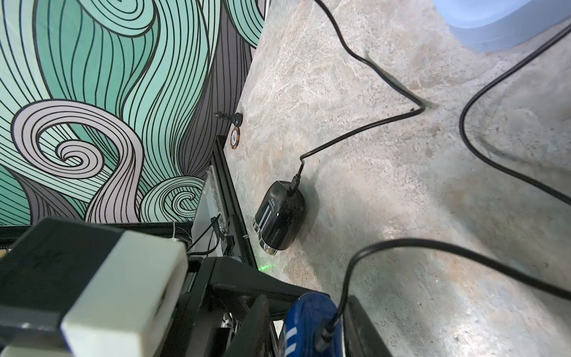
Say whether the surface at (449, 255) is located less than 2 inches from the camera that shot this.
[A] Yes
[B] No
B
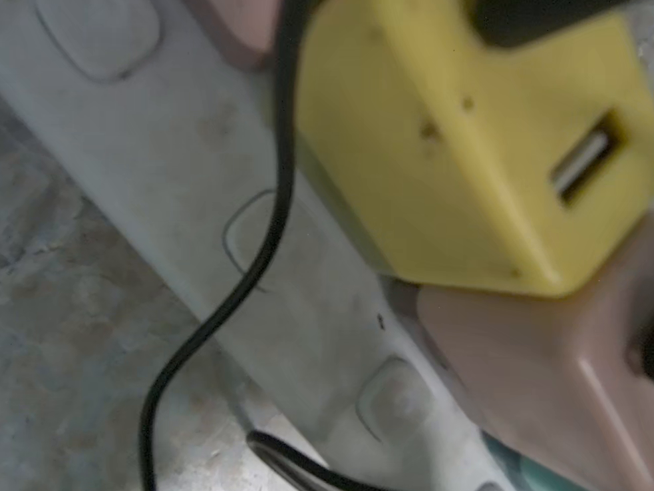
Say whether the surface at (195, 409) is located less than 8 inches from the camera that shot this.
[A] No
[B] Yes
B
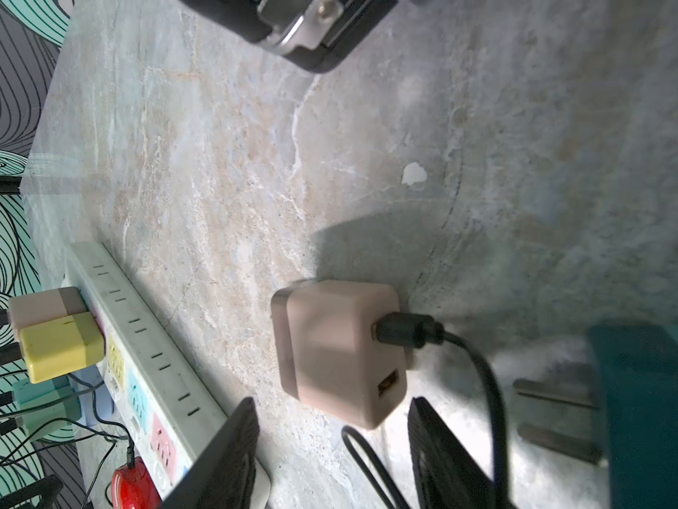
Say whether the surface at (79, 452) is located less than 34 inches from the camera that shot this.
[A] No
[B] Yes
B
